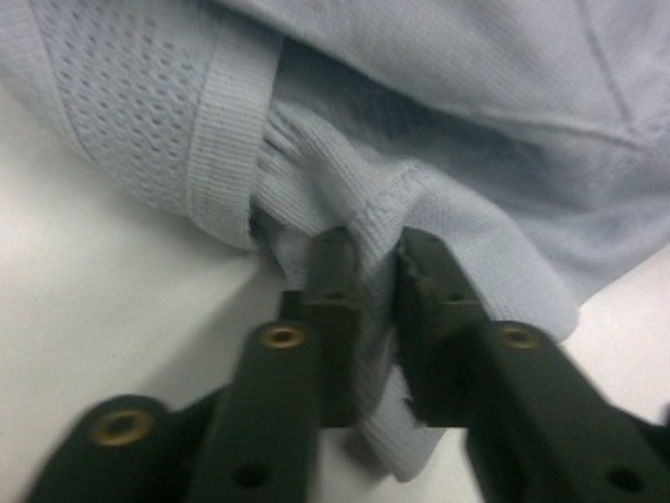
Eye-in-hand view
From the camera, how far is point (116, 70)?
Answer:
83 millimeters
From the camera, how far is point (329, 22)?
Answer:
84 millimeters
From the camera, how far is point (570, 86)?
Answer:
116 millimeters
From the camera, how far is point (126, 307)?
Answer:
114 millimeters
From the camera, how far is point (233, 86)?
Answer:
89 millimeters
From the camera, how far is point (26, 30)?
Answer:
79 millimeters
